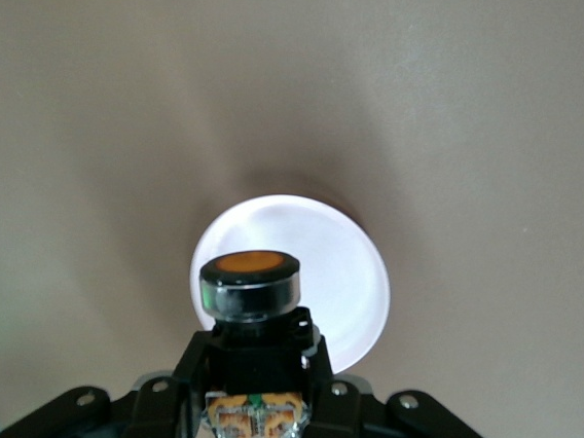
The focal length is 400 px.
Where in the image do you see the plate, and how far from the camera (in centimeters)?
(353, 261), 35.9 centimeters

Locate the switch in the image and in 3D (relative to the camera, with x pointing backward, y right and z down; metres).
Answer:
[250, 281], at (-0.125, -0.013, 0.020)

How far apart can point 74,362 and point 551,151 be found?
53.0 centimetres

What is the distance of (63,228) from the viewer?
41.7 centimetres

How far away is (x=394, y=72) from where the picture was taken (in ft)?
1.050

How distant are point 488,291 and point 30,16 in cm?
49.0

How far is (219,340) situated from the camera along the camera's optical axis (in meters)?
0.136

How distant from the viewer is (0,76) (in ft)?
1.265

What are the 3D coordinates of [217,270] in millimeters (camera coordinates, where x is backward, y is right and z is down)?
(-134, -25, 17)

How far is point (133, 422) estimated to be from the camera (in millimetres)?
100

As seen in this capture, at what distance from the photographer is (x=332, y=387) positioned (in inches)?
4.66

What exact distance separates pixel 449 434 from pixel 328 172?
0.270 m

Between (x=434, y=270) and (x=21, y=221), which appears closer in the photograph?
(x=434, y=270)

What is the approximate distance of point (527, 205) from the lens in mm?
327

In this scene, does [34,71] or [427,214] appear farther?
[34,71]

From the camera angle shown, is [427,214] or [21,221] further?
[21,221]

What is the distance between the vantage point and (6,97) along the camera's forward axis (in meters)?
0.390

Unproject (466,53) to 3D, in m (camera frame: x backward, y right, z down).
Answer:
(-0.307, 0.136, -0.129)

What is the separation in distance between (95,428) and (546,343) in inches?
14.84
